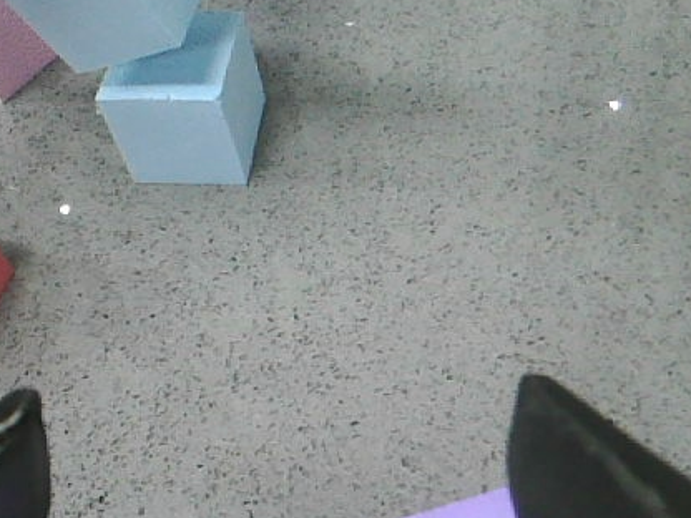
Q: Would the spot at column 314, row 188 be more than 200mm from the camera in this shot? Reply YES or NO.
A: YES.
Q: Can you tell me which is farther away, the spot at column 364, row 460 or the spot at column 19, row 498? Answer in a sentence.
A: The spot at column 364, row 460 is deeper.
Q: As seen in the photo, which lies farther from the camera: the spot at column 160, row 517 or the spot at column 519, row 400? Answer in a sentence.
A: The spot at column 160, row 517 is farther.
